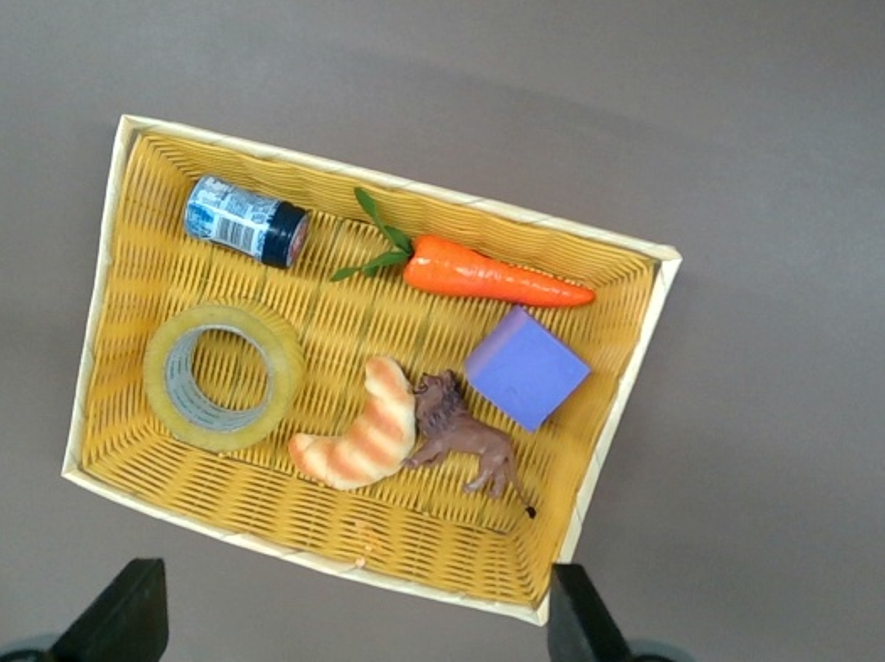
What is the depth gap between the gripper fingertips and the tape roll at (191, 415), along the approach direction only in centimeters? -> 33.1
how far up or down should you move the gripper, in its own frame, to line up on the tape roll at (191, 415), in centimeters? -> down 3.5
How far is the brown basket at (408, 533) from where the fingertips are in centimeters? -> 36.9
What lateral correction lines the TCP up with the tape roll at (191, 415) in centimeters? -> left 15.0
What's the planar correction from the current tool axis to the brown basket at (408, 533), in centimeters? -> right 1.5 / down 13.4
